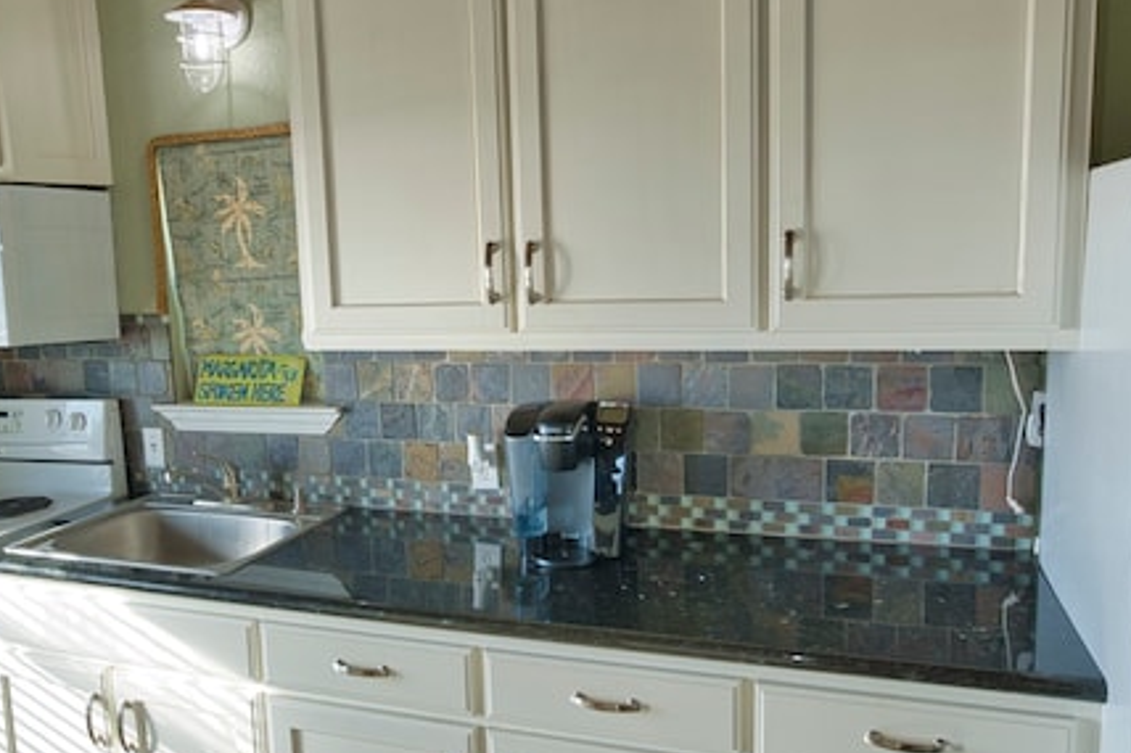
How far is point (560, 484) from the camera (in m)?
1.994
